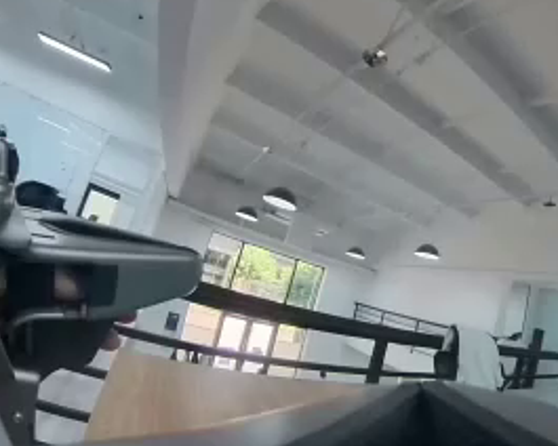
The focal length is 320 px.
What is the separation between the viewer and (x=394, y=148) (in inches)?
204.06

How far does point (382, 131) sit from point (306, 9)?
7.671 feet

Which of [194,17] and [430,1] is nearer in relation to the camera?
[194,17]

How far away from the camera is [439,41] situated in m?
2.581

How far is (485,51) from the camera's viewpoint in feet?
7.785

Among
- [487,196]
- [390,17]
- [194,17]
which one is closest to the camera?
[194,17]

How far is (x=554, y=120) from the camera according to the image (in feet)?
8.530

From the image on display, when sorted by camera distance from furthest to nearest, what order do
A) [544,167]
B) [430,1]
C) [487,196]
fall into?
[487,196], [544,167], [430,1]

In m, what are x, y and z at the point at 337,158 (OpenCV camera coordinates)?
(1.078, -1.243, 6.063)

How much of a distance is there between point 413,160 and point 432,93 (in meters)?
1.976

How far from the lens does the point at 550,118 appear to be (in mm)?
2605

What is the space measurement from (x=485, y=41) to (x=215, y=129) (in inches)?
205.44

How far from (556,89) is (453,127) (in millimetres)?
1693

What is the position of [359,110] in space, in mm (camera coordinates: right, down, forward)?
(1099, -1694, 4531)

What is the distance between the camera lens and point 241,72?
4877 mm

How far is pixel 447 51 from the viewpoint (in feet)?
8.808

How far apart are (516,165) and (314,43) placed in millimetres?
3506

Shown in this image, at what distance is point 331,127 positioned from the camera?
17.067 ft

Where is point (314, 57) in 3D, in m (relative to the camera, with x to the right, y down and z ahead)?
(0.326, -2.051, 3.792)

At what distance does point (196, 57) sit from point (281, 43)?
1956mm

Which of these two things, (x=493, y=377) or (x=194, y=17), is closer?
(x=493, y=377)

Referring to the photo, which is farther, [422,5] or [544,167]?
[544,167]

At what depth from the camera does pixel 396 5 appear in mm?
2492
